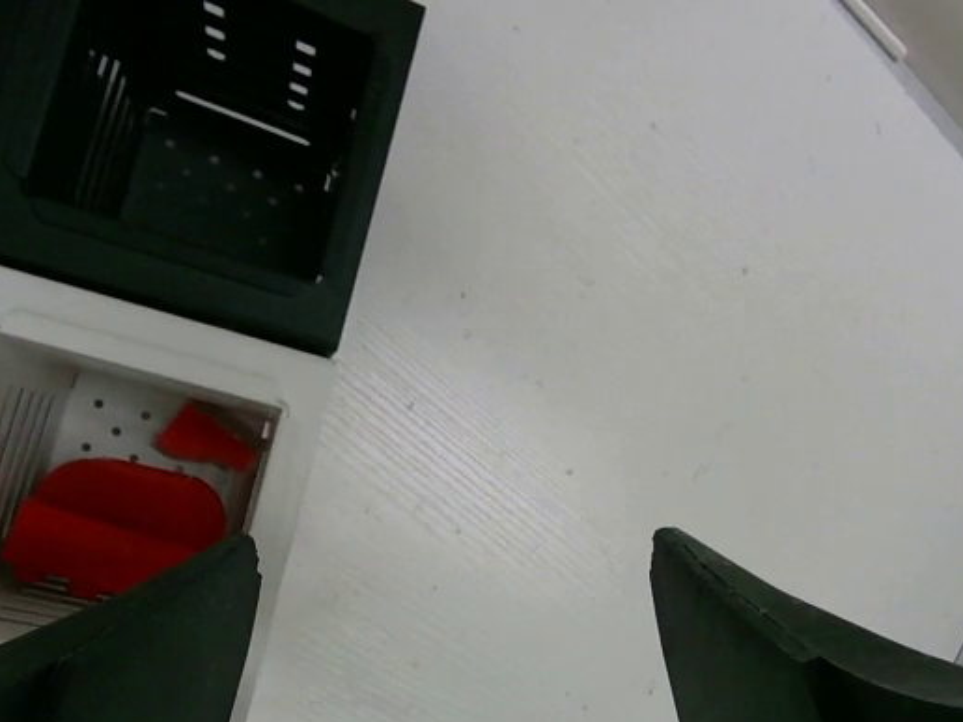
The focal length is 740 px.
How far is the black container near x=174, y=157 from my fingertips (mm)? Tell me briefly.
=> Around 227 mm, I'd say.
